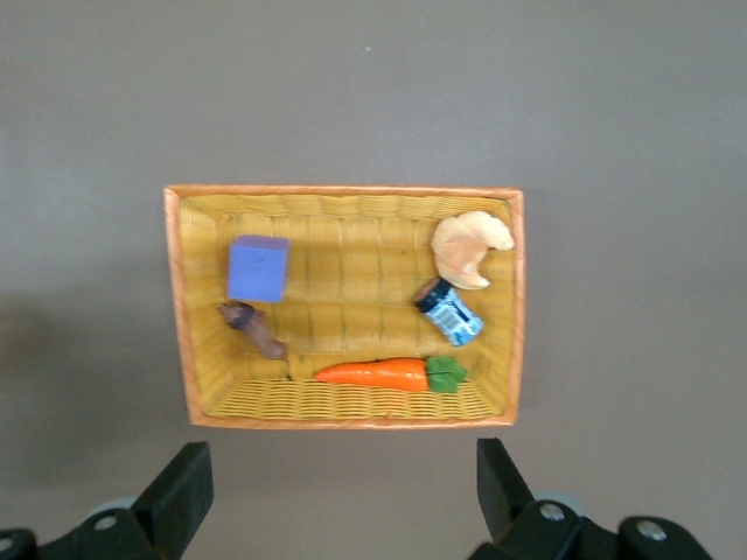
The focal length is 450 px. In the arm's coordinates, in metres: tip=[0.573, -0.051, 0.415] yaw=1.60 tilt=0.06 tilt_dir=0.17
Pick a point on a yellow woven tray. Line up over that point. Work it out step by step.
Yellow woven tray: pixel (362, 257)
Going straight down, the gripper lands at: (361, 271)
Offset right in the image ≈ 0.002 m
Offset up in the image ≈ 0.018 m
Image right, in the arm's axes = (cos(yaw), sin(yaw)) = (cos(1.60), sin(1.60)) = (-0.029, 1.000)
Image up, in the arm's axes = (-sin(yaw), cos(yaw)) = (-1.000, -0.029)
Move = offset right × image right + offset up × image up = 0.002 × (-0.029, 1.000) + 0.018 × (-1.000, -0.029) = (-0.018, 0.001) m
Goal = tip + move = (0.573, -0.051) + (-0.018, 0.001) = (0.555, -0.050) m
Length of the move = √((-0.018)² + 0.001²) = 0.018 m
Lined up before the move (within 0.02 m)? 0.018 < 0.02, so yes
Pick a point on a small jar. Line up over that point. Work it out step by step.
Small jar: pixel (437, 298)
Going straight down, the gripper lands at: (361, 271)
Offset right in the image ≈ 0.090 m
Offset up in the image ≈ -0.029 m
Image right, in the arm's axes = (cos(yaw), sin(yaw)) = (cos(1.60), sin(1.60)) = (-0.029, 1.000)
Image up, in the arm's axes = (-sin(yaw), cos(yaw)) = (-1.000, -0.029)
Move = offset right × image right + offset up × image up = 0.090 × (-0.029, 1.000) + (-0.029) × (-1.000, -0.029) = (0.026, 0.091) m
Goal = tip + move = (0.573, -0.051) + (0.026, 0.091) = (0.599, 0.040) m
Length of the move = √(0.026² + 0.091²) = 0.095 m
Lined up before the move (within 0.02 m)? 0.095 ≥ 0.02, so no
